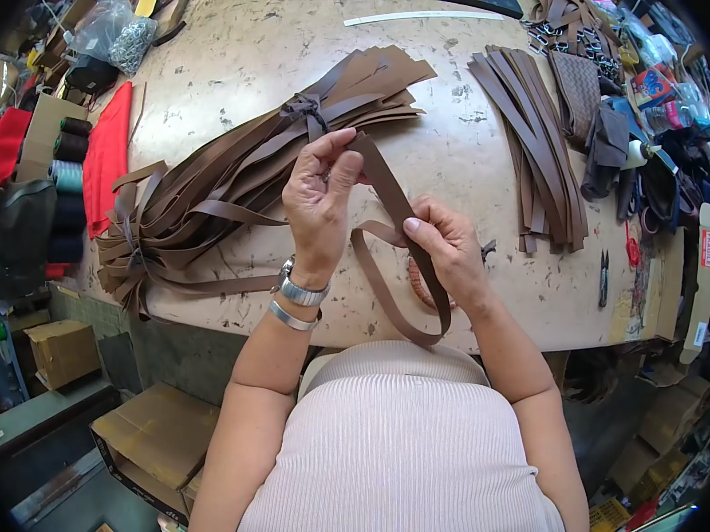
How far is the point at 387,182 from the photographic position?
21.3 centimetres

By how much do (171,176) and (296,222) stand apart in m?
0.309

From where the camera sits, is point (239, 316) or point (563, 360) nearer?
point (239, 316)

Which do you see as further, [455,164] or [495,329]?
[455,164]

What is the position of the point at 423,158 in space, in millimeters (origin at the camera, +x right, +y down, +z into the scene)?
(95, -150, 353)

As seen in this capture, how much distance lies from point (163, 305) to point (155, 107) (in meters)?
0.409

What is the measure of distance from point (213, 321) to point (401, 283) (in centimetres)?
30.1

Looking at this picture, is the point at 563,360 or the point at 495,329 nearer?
the point at 495,329

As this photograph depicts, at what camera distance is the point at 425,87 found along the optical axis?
34.1 centimetres

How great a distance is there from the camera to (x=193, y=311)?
39.7cm

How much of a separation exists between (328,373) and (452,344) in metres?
0.182

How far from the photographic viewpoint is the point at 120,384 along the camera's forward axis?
1.334m

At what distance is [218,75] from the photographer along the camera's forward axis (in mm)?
362

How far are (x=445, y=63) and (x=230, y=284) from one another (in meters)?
0.496

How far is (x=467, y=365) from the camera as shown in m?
0.315

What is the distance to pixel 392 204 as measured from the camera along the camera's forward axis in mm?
221

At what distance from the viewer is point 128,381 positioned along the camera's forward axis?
1304mm

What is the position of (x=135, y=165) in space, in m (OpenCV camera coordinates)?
(-0.443, -0.206, 0.390)

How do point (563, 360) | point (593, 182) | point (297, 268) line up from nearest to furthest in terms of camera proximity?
point (297, 268) → point (593, 182) → point (563, 360)

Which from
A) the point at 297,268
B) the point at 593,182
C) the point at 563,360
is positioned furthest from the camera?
the point at 563,360

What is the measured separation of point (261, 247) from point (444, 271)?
26.9 cm

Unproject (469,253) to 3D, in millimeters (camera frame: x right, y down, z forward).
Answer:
(95, -11, 212)

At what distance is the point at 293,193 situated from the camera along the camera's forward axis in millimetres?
196
